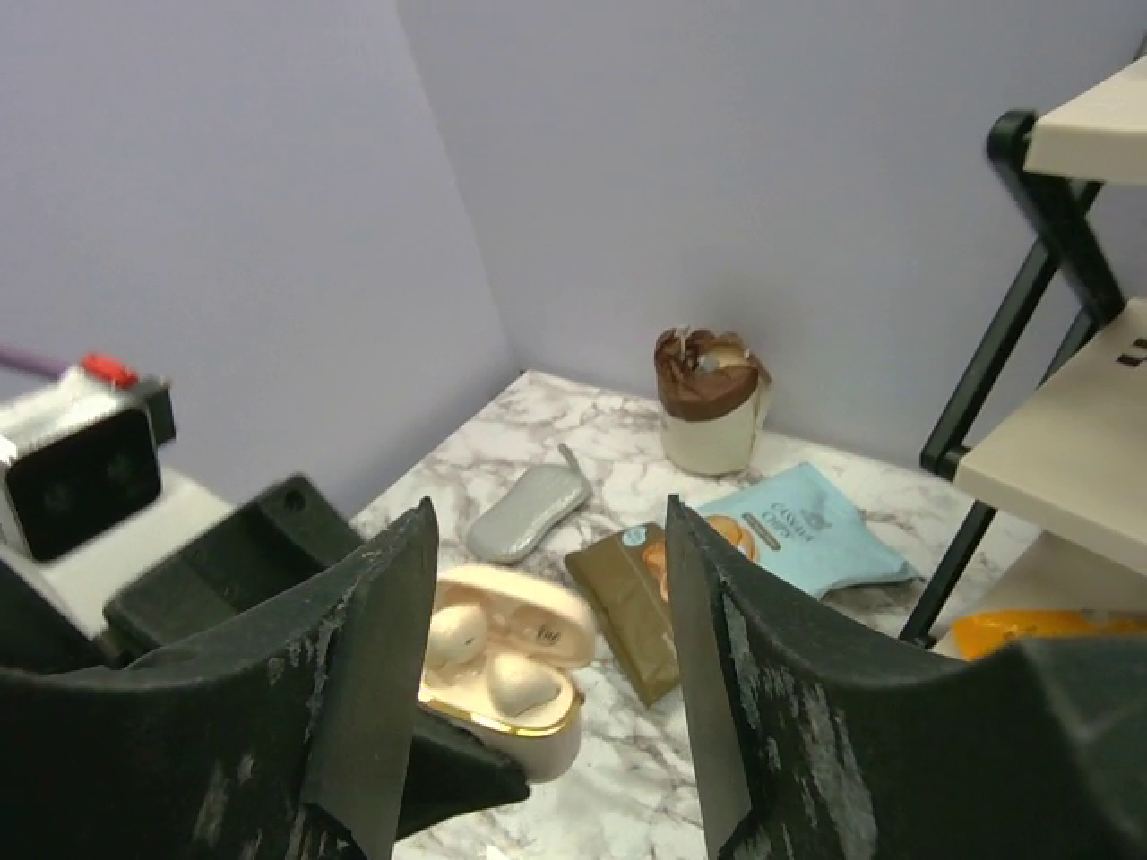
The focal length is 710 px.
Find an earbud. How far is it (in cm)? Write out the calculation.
Pixel: (524, 685)
Opposite edges: (489, 694), (547, 666)
Apparent size = sqrt((547 - 489)^2 + (694 - 666)^2) = 64 px
Physical size: about 1.6 cm
Depth = focal length * physical size / apparent size = 710 * 1.6 / 64 = 17.8 cm
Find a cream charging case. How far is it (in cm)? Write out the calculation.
Pixel: (540, 622)
Opposite edges: (494, 748), (523, 573)
Apparent size = sqrt((523 - 494)^2 + (748 - 573)^2) = 177 px
Physical size: about 4.5 cm
Depth = focal length * physical size / apparent size = 710 * 4.5 / 177 = 18.1 cm
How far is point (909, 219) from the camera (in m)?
0.606
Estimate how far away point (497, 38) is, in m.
0.756
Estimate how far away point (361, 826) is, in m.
0.097
